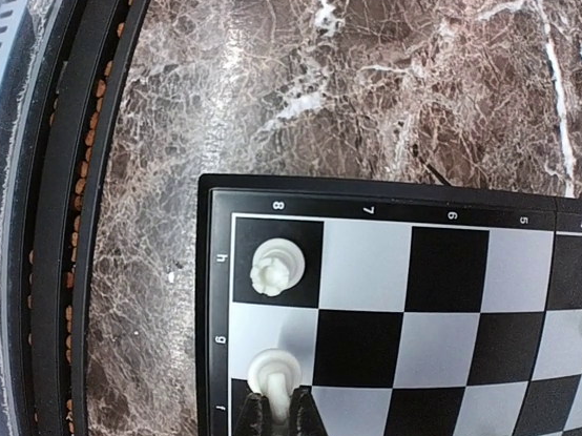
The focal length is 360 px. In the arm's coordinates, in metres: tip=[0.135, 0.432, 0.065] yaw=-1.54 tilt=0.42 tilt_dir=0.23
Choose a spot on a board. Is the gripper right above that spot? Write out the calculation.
Board: at (432, 318)
Where the gripper would land: (278, 407)
Offset right in the image ≈ 0.054 m
Offset up in the image ≈ 0.015 m
Image right, in the arm's axes = (cos(yaw), sin(yaw)) = (cos(-1.54), sin(-1.54)) = (0.031, -1.000)
Image up, in the arm's axes = (-sin(yaw), cos(yaw)) = (1.000, 0.031)
Move = offset right × image right + offset up × image up = 0.054 × (0.031, -1.000) + 0.015 × (1.000, 0.031) = (0.017, -0.054) m
New position = tip + move = (0.135, 0.432) + (0.017, -0.054) = (0.152, 0.378) m
Length of the move = √(0.017² + (-0.054)²) = 0.057 m
Lined up (within 0.02 m)? 0.057 ≥ 0.02, so no
